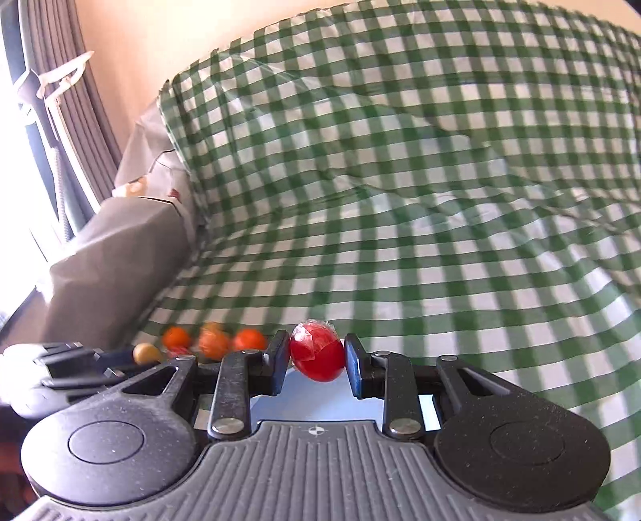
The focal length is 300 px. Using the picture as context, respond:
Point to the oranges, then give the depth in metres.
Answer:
(214, 343), 0.342 metres

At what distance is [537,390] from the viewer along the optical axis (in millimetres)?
214

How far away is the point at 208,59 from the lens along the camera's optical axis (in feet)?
1.763

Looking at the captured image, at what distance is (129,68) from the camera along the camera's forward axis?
68.0cm

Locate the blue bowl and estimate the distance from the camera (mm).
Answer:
(321,405), 272 mm

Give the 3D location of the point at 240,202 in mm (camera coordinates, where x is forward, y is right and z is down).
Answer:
(625, -165, -144)

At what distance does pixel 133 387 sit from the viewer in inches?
2.63

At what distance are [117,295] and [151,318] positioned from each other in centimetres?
7.4

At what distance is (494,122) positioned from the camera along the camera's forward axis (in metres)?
0.452

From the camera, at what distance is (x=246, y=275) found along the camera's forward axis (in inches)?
19.18

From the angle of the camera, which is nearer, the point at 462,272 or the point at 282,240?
the point at 462,272

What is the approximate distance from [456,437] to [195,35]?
3.144 ft

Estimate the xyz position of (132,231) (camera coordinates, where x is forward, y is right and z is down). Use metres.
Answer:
(0.437, -0.312, -0.064)

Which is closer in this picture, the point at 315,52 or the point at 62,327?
the point at 62,327

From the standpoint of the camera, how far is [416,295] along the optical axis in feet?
1.192

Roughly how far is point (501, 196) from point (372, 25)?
0.407m

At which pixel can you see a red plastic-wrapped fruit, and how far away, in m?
(317, 357), 0.125 m

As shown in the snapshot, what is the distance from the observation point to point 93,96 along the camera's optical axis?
714mm

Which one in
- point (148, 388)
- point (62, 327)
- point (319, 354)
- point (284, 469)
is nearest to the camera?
point (284, 469)

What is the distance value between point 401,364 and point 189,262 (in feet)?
1.808
